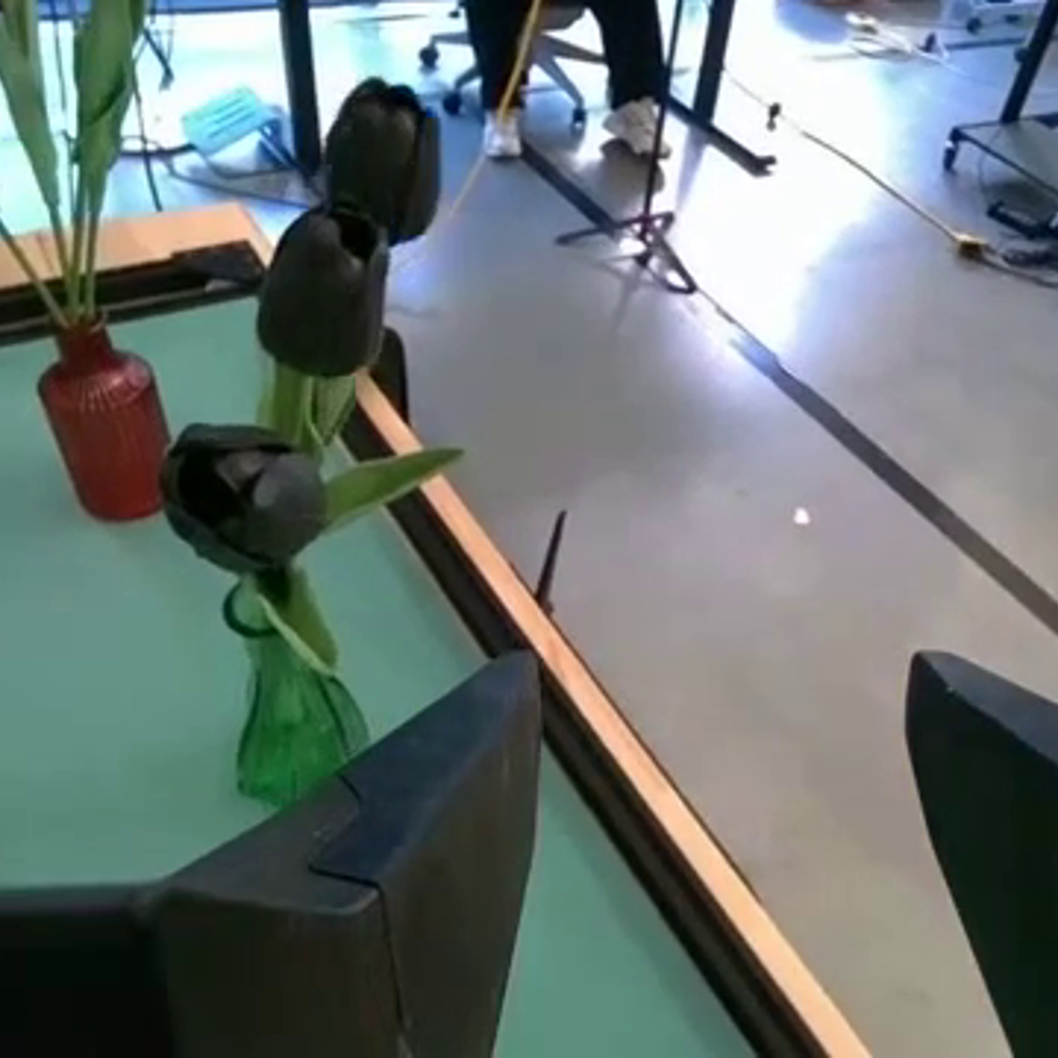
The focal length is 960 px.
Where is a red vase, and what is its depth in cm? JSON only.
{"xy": [98, 395], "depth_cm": 52.0}
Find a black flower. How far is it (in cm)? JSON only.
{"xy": [242, 489], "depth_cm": 20.0}
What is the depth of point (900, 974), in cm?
132.4
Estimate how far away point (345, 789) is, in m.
0.07
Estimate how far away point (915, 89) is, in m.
3.88
